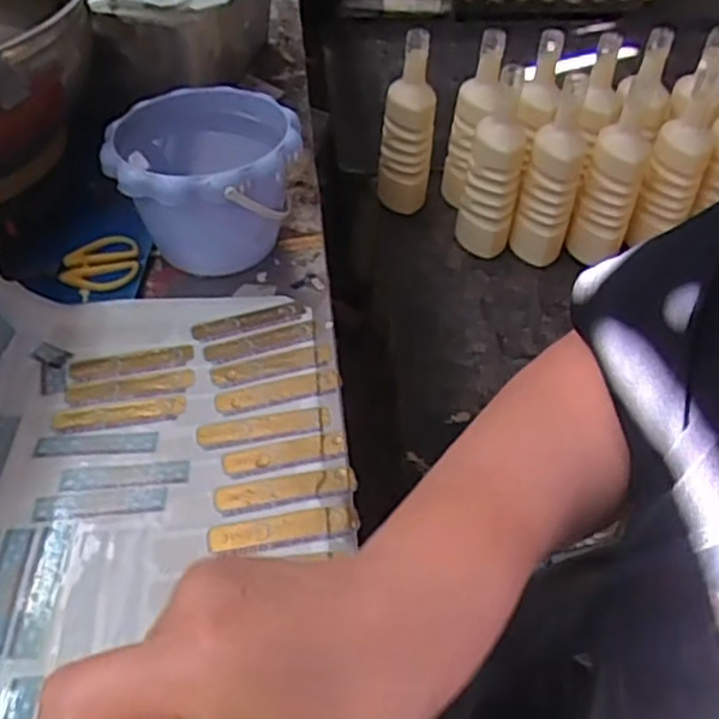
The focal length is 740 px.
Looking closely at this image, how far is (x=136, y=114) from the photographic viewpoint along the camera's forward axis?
659mm

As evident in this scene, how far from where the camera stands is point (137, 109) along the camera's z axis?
0.650 metres

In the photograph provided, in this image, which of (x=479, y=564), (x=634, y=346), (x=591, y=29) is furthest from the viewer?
(x=591, y=29)

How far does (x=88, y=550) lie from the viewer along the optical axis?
1.468 ft

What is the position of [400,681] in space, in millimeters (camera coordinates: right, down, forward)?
(13, 100, 230)

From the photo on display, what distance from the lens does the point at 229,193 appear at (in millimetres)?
543

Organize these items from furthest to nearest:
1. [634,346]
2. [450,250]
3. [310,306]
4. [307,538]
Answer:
1. [450,250]
2. [310,306]
3. [307,538]
4. [634,346]

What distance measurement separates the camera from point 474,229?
1074 mm

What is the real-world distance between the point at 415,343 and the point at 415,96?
1.238 feet

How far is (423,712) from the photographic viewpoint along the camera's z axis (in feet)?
0.766

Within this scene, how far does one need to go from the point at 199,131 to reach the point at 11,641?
44.6 cm

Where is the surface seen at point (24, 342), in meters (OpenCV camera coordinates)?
(-0.260, -0.013, 0.569)

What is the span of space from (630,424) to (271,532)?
0.753ft

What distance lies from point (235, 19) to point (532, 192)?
1.479 feet

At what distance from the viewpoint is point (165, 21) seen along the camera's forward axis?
68.2 centimetres

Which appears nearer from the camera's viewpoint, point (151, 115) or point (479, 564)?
point (479, 564)

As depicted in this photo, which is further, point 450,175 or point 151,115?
point 450,175

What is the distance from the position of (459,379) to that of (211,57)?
459mm

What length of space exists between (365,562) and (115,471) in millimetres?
288

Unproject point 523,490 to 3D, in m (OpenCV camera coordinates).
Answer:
(0.068, 0.054, 0.306)

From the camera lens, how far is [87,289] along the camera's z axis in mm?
612

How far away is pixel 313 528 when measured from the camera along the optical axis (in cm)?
46.5

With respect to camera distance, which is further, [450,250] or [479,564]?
[450,250]
